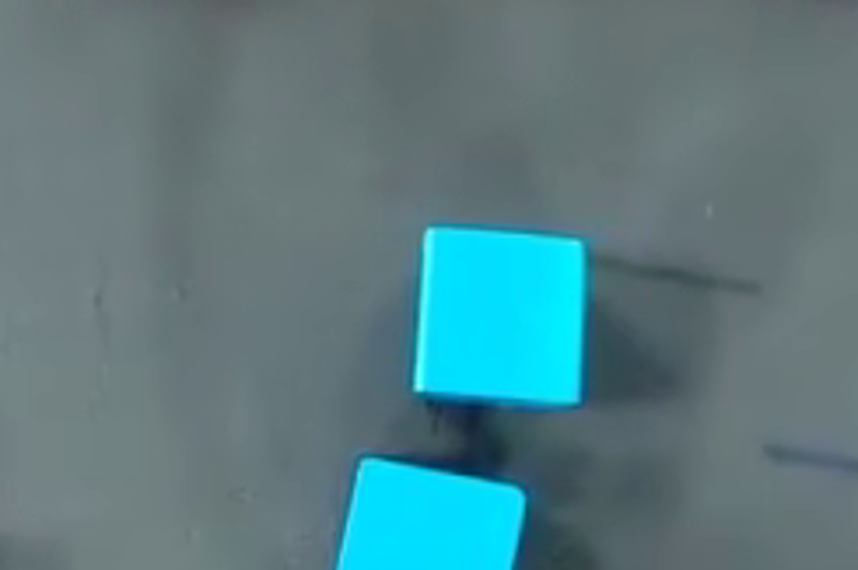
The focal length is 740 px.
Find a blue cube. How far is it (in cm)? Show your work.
Position in the image: (502, 295)
Opposite edges: (496, 400), (509, 232)
Size in the image = √((509 - 496)² + (400 - 232)²) = 169 px
Physical size ≈ 3.0 cm
Distance from the camera = focal length · physical size / size in the image = 740 · 3.0 / 169 = 13.1 cm
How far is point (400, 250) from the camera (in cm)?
16.2
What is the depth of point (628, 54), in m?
0.162
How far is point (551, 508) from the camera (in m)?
0.155
